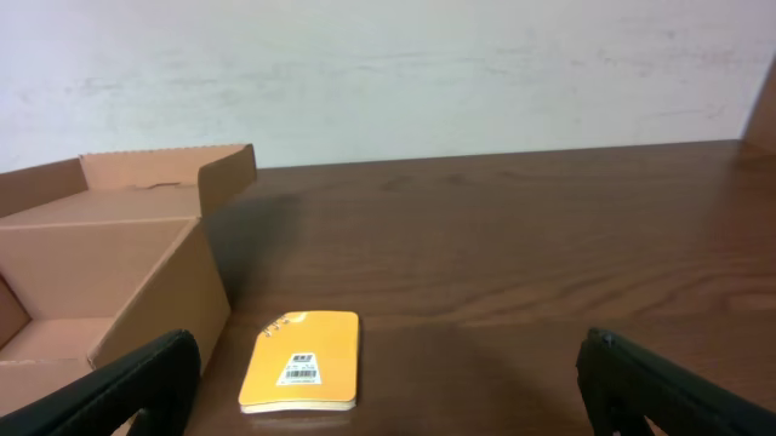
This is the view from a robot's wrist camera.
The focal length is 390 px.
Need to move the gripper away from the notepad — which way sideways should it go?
right
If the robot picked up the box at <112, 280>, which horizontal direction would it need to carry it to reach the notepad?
right
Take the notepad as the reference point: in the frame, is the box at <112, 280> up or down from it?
up
